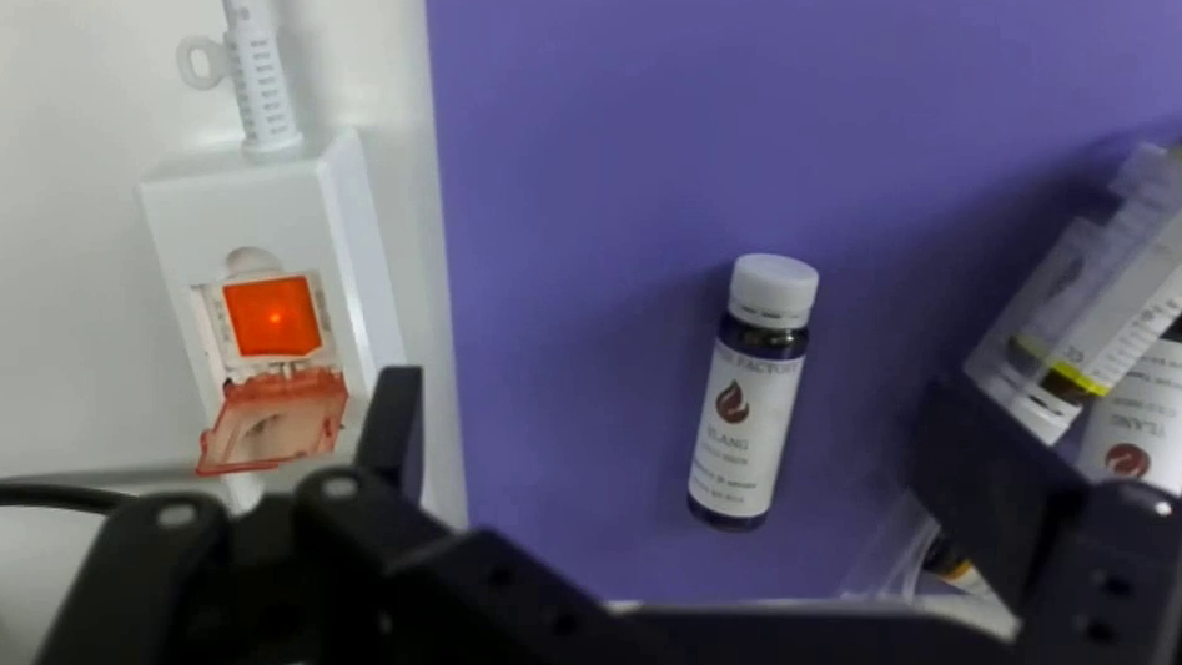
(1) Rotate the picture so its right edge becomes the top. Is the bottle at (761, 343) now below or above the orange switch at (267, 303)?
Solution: above
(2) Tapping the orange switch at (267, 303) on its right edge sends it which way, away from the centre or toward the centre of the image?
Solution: away from the centre
